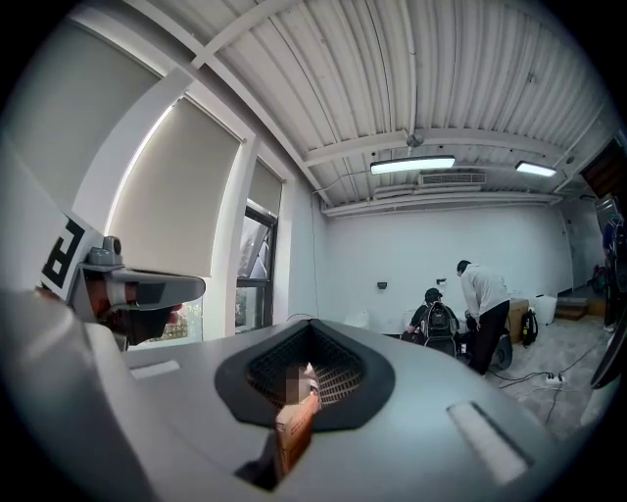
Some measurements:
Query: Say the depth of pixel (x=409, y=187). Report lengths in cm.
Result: 240.9
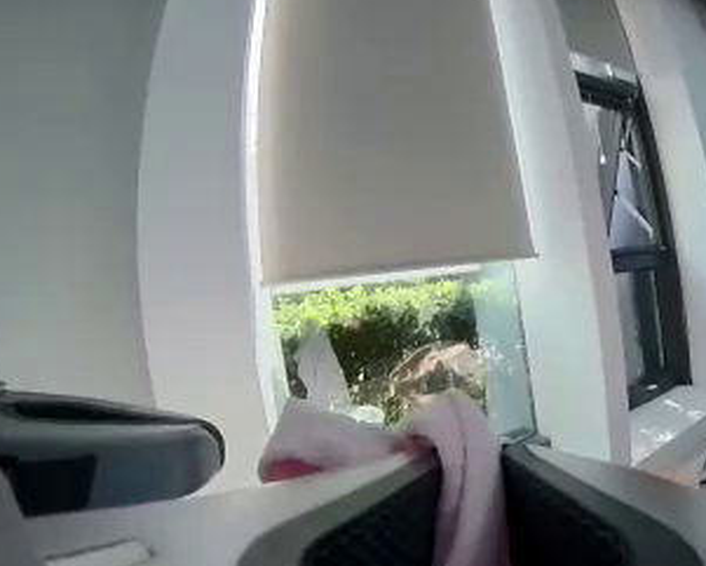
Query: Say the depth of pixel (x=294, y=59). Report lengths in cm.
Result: 92.2
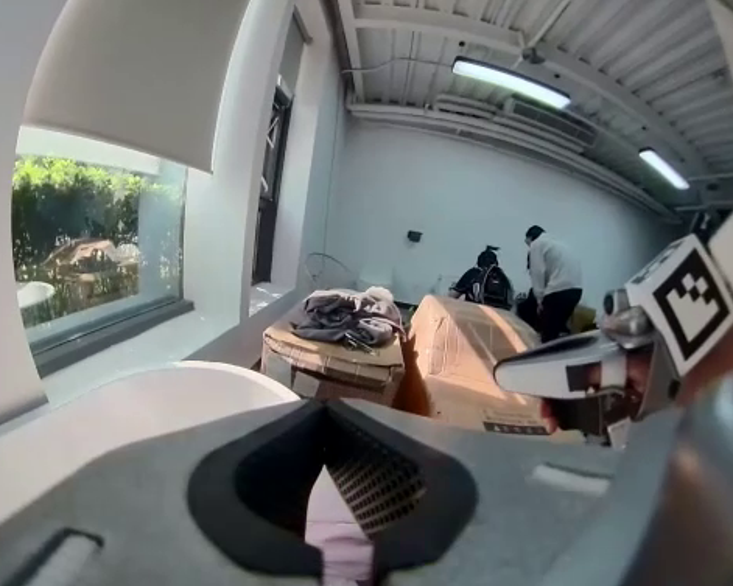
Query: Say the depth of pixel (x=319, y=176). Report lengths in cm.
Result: 197.1
